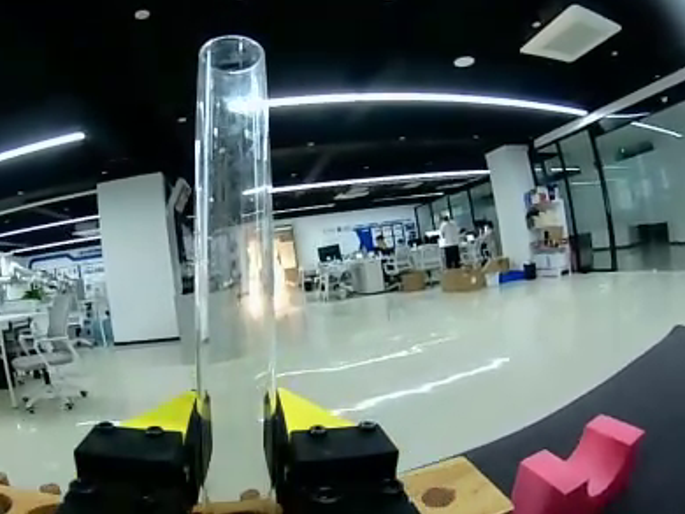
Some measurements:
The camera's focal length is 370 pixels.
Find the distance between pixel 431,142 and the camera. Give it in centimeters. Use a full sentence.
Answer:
The depth of pixel 431,142 is 574.6 cm.
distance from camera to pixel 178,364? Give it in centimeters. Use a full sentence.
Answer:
Along the camera's viewing axis, pixel 178,364 is 349.2 cm out.
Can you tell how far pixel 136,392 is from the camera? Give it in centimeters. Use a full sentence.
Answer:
Pixel 136,392 has a depth from the camera of 259.8 cm.
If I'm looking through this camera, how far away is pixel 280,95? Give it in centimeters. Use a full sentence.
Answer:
Seen from the camera, pixel 280,95 lies at a depth of 354.5 cm.
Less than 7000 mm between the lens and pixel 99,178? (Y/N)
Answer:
Y
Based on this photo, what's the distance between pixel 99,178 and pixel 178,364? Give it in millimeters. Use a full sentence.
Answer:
Taking depth into account, pixel 99,178 and pixel 178,364 are 2916 mm apart.
